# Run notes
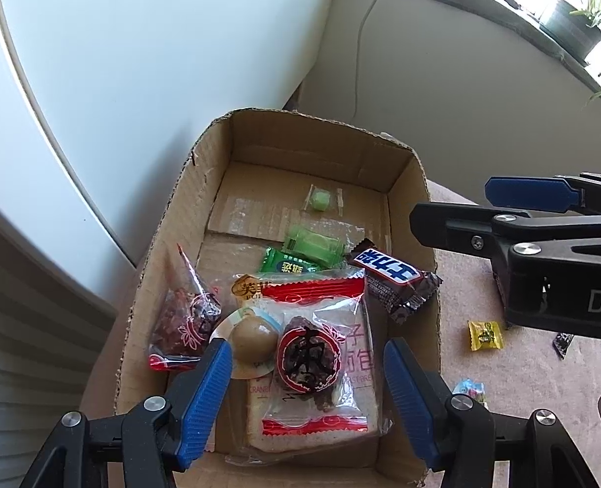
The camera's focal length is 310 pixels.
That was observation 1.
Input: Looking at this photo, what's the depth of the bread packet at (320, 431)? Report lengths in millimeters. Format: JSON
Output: {"value_mm": 133}
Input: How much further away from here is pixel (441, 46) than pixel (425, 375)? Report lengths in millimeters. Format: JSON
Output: {"value_mm": 389}
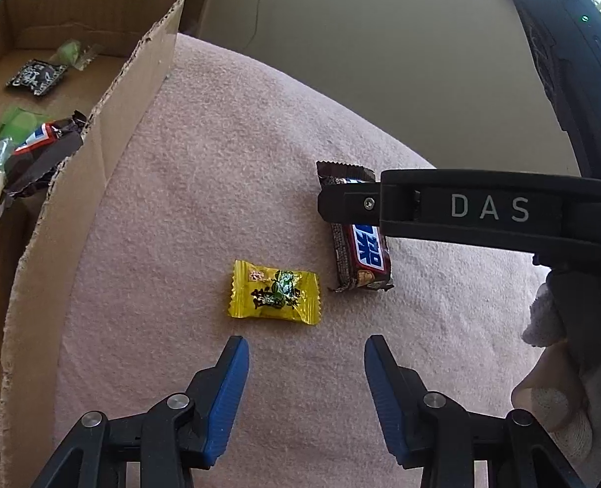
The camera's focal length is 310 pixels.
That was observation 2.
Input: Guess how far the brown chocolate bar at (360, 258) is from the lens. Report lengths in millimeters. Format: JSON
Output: {"value_mm": 152}
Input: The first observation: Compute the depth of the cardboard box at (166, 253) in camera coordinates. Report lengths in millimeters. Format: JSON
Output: {"value_mm": 173}
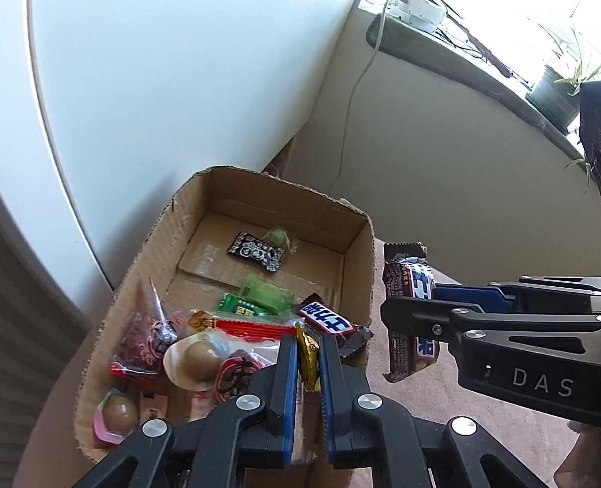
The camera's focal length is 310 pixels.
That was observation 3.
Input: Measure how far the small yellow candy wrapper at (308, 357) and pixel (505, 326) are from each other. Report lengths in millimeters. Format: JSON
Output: {"value_mm": 73}
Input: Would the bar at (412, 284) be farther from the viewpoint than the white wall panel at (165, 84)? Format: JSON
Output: {"value": false}
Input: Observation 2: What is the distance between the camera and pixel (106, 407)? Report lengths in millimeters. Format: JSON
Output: {"value_mm": 99}
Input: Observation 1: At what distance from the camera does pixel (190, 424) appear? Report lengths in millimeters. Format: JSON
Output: {"value_mm": 67}
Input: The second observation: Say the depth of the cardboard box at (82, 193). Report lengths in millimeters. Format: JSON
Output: {"value_mm": 92}
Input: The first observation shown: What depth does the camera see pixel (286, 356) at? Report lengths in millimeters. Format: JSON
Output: {"value_mm": 140}
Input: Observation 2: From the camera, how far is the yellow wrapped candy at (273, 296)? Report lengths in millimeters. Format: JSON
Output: {"value_mm": 139}
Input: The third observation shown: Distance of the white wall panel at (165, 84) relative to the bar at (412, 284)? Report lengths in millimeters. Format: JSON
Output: {"value_mm": 210}
